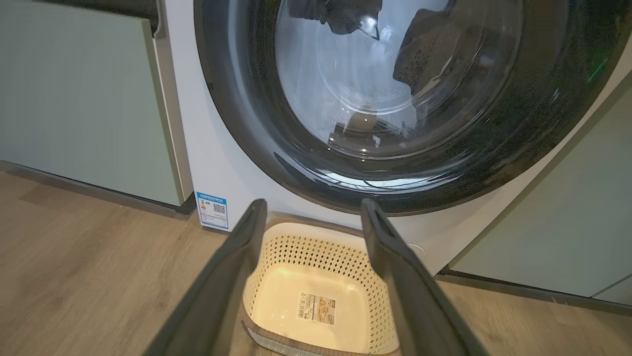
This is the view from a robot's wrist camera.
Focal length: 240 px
farther one between pixel (548, 85) and pixel (580, 225):
pixel (580, 225)
pixel (239, 81)/pixel (352, 162) farther from lens:
pixel (352, 162)
proximity winner pixel (124, 263) vs pixel (566, 179):
pixel (566, 179)
pixel (154, 13) depth estimate:
31.9 centimetres
